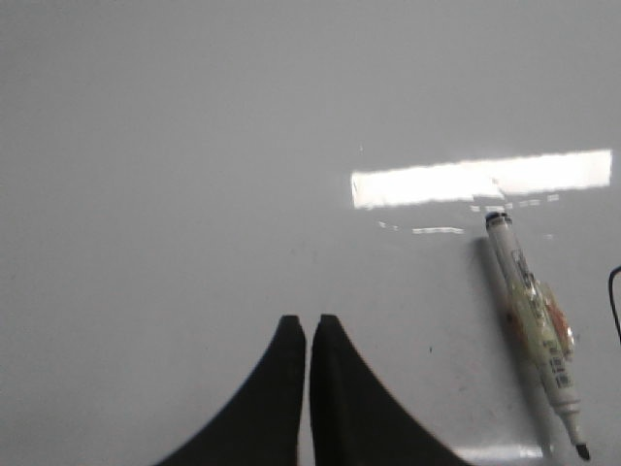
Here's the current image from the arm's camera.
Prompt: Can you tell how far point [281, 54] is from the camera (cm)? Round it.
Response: Roughly 38 centimetres

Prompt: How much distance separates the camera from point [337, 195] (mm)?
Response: Roughly 322 millimetres

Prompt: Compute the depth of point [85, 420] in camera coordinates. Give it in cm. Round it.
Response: Roughly 27 centimetres

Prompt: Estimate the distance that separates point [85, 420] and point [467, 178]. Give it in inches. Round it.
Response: Roughly 11 inches

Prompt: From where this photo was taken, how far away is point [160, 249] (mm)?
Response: Roughly 308 millimetres

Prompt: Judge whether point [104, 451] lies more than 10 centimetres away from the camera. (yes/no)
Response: Yes

